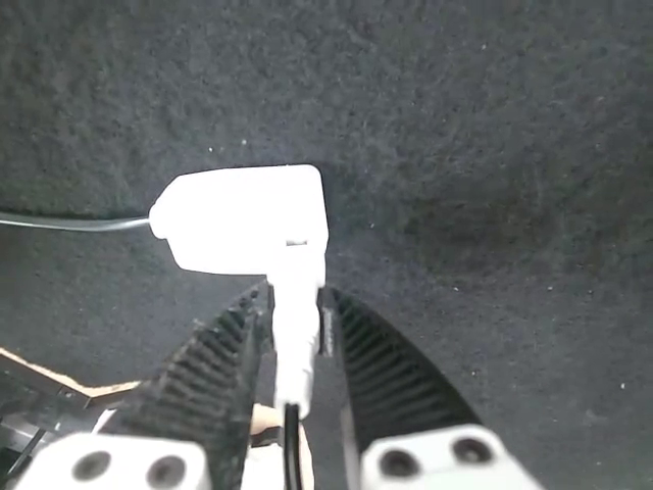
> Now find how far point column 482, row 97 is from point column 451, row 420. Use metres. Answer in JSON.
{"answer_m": 0.083}
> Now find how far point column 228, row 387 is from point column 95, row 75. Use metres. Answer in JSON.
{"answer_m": 0.097}
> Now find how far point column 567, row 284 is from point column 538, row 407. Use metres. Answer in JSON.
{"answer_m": 0.065}
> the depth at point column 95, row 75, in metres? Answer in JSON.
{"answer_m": 0.133}
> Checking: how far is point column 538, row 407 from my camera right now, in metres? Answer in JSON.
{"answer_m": 0.190}
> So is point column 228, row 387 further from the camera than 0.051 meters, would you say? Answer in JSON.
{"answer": true}
